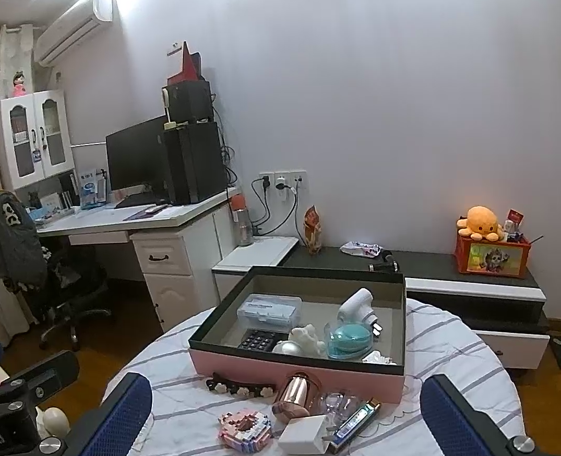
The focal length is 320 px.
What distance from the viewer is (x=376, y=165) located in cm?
144.7

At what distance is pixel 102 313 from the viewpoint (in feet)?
6.313

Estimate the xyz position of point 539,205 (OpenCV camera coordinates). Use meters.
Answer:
(1.231, -0.174, 1.179)

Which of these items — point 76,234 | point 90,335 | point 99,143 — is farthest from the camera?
point 99,143

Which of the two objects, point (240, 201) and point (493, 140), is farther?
point (240, 201)

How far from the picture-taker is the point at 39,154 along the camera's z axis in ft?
6.199

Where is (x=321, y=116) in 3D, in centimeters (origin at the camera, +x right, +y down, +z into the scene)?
(19.1, -53.6, 146.5)

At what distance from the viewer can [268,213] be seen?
5.619 ft

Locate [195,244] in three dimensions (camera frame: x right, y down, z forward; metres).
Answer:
(-0.369, 0.066, 1.378)

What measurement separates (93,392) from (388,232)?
1688mm

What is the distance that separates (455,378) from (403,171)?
1.213m

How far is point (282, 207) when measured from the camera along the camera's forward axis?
1.677m

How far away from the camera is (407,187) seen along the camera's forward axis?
4.657 ft

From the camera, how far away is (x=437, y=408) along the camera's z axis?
0.274 feet

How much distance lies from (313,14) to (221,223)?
1147mm

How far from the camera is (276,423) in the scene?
32.0 cm

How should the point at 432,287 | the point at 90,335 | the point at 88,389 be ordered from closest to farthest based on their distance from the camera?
the point at 432,287
the point at 88,389
the point at 90,335

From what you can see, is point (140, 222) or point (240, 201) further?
point (240, 201)

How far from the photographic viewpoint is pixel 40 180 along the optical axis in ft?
6.501

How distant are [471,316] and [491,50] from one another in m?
1.204

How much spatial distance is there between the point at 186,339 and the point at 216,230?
1.054m

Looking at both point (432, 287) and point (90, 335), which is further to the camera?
point (90, 335)

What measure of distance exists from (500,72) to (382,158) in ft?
2.446
